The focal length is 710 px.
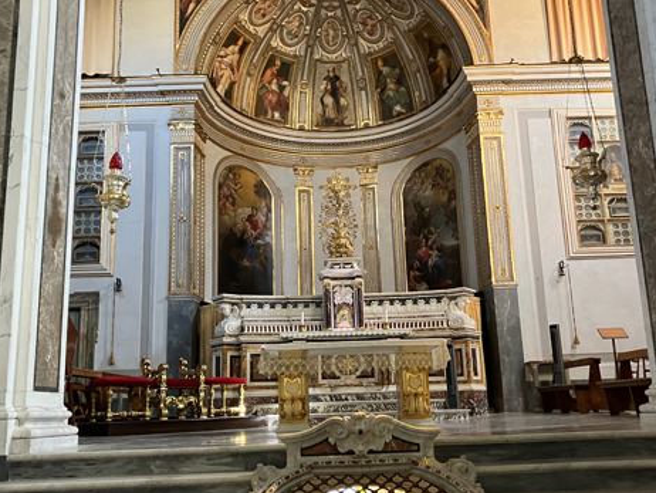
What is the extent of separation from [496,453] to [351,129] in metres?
11.3

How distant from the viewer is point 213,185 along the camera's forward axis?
13.4m

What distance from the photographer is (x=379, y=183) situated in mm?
14714

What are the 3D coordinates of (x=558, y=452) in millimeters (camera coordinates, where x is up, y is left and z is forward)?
(-1278, -1433, 4369)

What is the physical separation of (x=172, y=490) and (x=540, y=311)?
8.80 metres

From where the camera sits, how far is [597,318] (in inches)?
457

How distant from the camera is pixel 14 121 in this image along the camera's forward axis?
16.5 ft

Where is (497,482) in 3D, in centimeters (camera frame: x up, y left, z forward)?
(-138, -99, 411)

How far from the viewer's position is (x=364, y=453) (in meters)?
4.00

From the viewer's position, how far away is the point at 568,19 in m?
13.0

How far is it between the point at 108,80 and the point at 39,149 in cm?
817

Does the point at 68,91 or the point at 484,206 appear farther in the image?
the point at 484,206

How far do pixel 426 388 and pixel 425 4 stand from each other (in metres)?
9.63

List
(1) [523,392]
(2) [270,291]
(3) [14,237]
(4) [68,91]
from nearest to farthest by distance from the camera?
(3) [14,237] < (4) [68,91] < (1) [523,392] < (2) [270,291]

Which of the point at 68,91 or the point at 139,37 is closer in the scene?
the point at 68,91

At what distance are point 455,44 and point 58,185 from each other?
32.0 ft

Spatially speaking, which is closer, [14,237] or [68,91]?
[14,237]

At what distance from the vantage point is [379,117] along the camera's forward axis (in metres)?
15.0

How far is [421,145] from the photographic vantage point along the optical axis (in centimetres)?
1443

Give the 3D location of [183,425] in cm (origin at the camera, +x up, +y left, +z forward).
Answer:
(-199, 160, 784)

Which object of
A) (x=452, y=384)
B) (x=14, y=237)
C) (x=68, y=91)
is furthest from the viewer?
(x=452, y=384)

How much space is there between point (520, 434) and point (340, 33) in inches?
462

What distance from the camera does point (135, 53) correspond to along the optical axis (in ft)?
42.9
